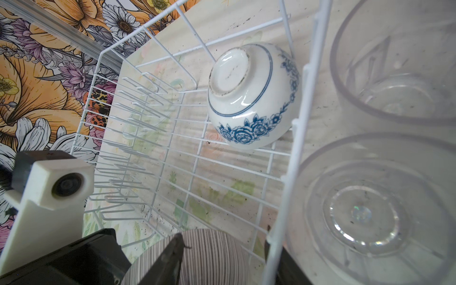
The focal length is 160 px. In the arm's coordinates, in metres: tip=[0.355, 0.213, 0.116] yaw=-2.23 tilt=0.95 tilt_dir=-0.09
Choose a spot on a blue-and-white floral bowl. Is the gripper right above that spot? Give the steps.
Blue-and-white floral bowl: at (254, 93)
Spot straight below the gripper: (279, 222)
Offset right in the image ≈ 0.012 m (as if seen from straight overhead; perspective puts the point's pixel left of the landing spot)
Offset up in the image ≈ 0.108 m
Image right, in the arm's axes = (cos(yaw), sin(yaw)) = (cos(-2.23), sin(-2.23)) = (-0.612, -0.790)
Image up, in the arm's axes = (-sin(yaw), cos(yaw)) = (0.790, -0.612)
Move = offset right · image right + offset up · image up = 0.012 · (-0.612, -0.790) + 0.108 · (0.790, -0.612) = (0.078, -0.076) m
Goal = tip + move = (0.355, 0.213) + (0.078, -0.076) = (0.433, 0.137) m
Distance to move = √(0.078² + (-0.076)²) = 0.109 m
Lined up (within 0.02 m)? 0.109 ≥ 0.02, so no
